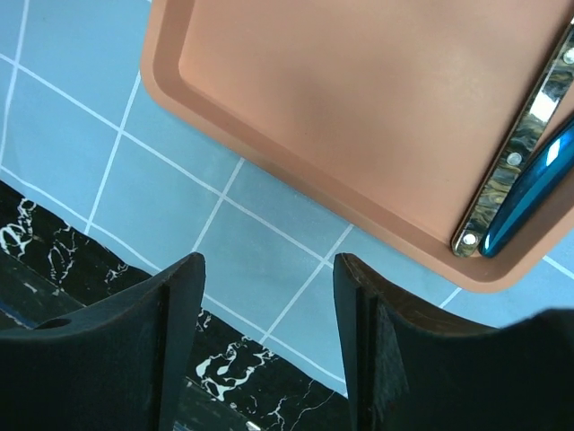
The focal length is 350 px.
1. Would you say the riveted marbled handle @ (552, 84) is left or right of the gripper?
right
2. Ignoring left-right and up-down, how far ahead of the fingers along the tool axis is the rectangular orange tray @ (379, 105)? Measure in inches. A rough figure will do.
3 inches
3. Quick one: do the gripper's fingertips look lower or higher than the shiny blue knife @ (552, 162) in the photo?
lower
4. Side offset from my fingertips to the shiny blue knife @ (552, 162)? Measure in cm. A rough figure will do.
right 14 centimetres
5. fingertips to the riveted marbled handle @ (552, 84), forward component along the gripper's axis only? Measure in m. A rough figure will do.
0.06 metres
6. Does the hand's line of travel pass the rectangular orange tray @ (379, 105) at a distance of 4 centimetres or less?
no
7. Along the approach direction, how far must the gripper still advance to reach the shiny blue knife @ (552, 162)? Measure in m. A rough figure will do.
0.04 metres
